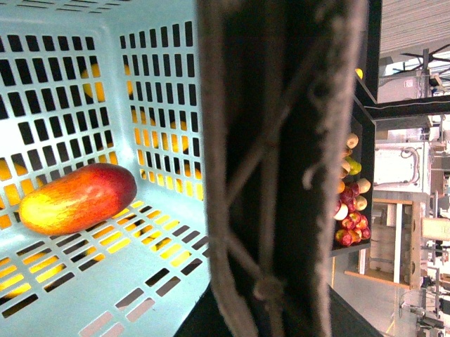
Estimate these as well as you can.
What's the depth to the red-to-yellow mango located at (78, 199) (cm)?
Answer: 25.5 cm
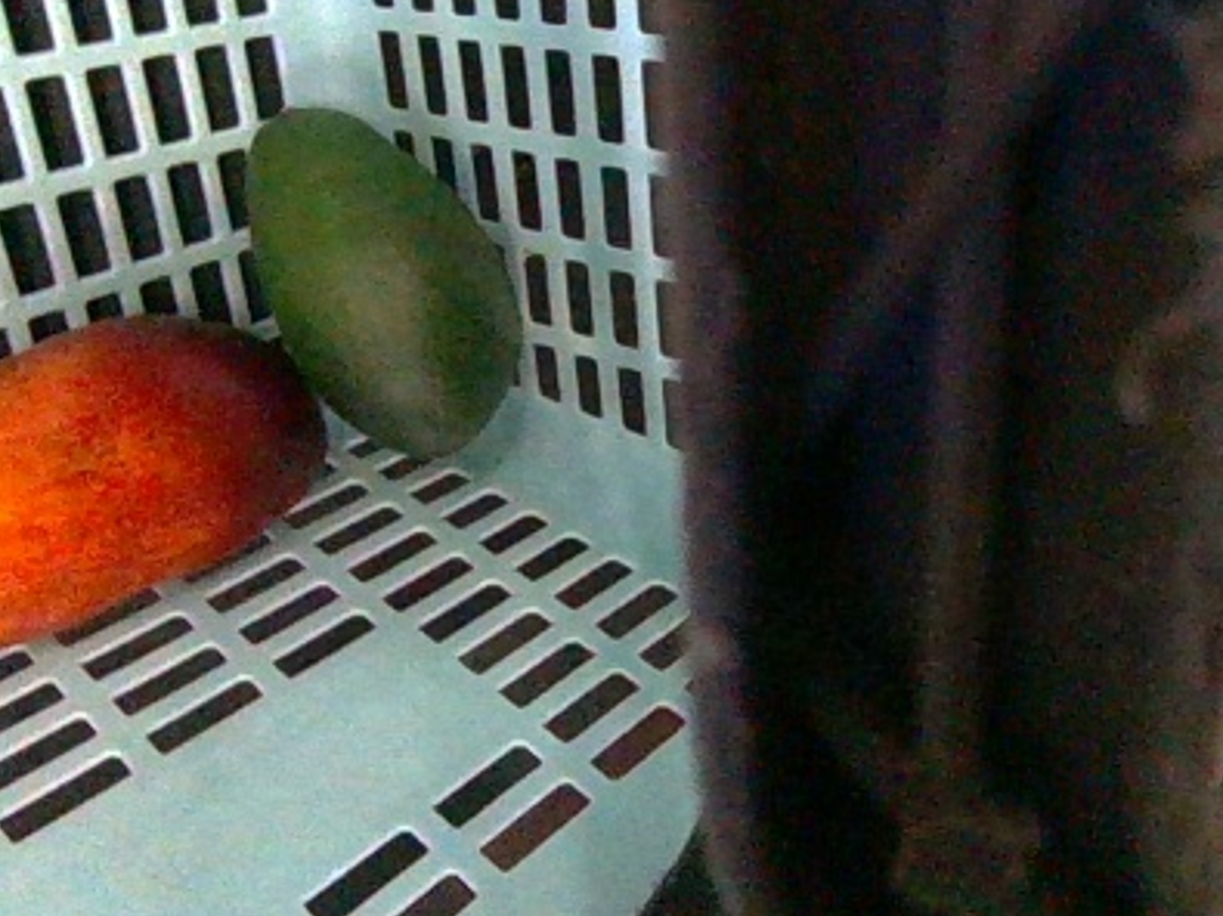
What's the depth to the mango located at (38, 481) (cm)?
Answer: 25.5 cm
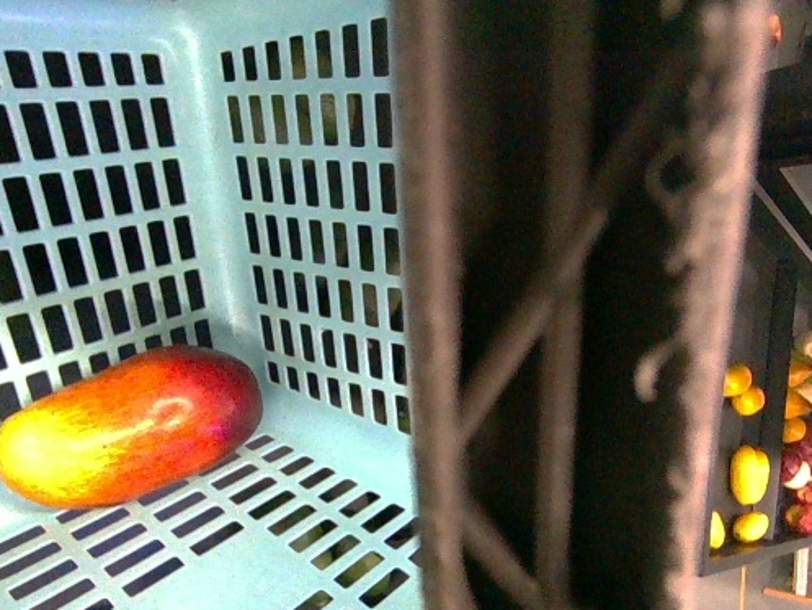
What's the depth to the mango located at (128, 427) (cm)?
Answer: 27.1 cm
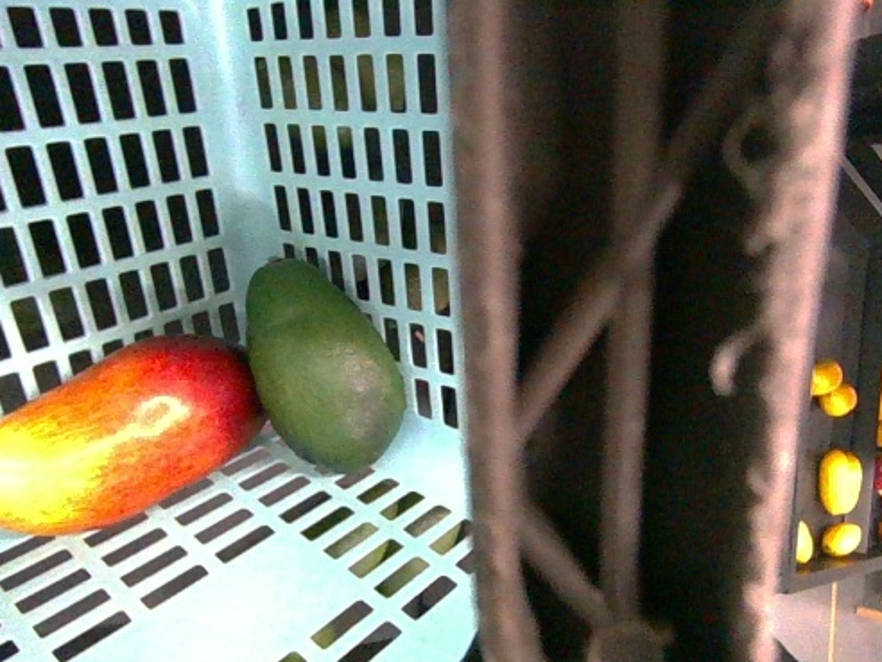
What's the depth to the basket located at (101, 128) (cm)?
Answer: 26.9 cm
